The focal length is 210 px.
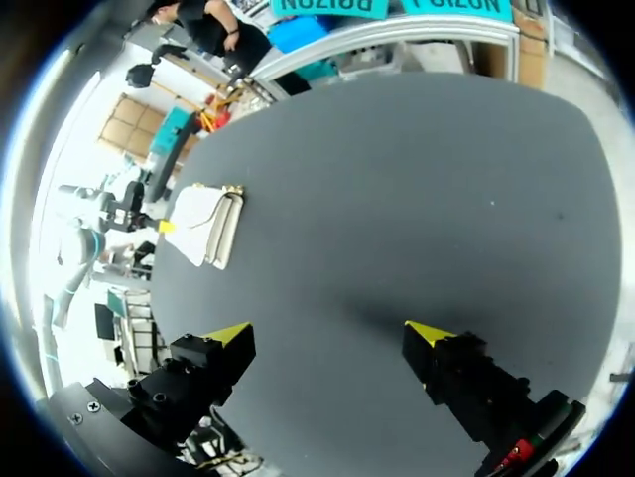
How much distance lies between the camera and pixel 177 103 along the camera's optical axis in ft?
6.418

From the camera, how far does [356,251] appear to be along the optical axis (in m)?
0.222

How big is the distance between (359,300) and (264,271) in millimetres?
144

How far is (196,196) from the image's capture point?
1.101 feet

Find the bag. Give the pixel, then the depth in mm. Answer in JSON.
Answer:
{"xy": [211, 226], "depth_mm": 296}

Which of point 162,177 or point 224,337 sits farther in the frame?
point 162,177

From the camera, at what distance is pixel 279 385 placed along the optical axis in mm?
231

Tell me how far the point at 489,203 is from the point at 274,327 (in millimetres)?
289

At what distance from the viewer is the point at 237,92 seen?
2341 millimetres

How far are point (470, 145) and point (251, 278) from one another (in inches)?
13.34

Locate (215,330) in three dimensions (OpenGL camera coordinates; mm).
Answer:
(-204, -150, -318)

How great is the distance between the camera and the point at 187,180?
58.0 cm

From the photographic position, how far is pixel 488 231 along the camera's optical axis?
0.157 metres

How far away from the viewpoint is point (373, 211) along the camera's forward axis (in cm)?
22.2

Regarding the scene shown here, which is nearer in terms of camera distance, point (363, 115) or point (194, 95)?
point (363, 115)

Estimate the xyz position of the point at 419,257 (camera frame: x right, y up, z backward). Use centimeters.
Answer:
(8.6, -1.1, -18.8)

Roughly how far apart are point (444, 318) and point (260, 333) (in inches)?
9.06

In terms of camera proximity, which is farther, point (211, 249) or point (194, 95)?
point (194, 95)
